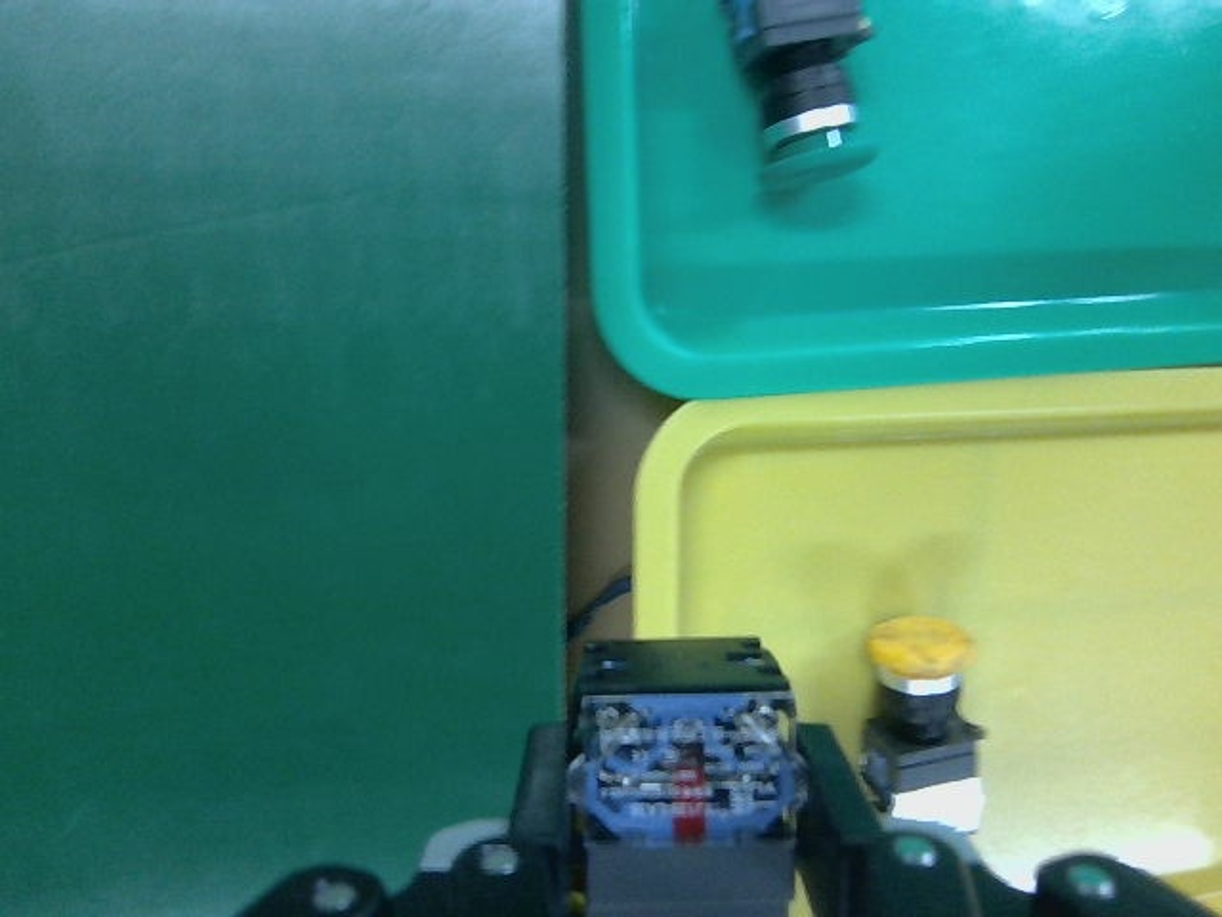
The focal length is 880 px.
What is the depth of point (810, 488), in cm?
32.5
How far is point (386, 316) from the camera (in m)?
0.228
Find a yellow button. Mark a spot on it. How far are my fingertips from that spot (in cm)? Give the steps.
Where the fingertips would meet: at (682, 784), depth ≈ 16.0 cm
Yellow button: at (913, 644), depth ≈ 33.1 cm
Ahead = object depth − fingertip depth = 33.1 − 16.0 = 17.1 cm
Right of the fingertips ≈ 9.8 cm
Down from the fingertips ≈ 1.2 cm
Total distance = √(ahead² + right² + down²) = √(17.1² + 9.8² + 1.2²) = 19.7 cm
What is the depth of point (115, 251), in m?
0.213
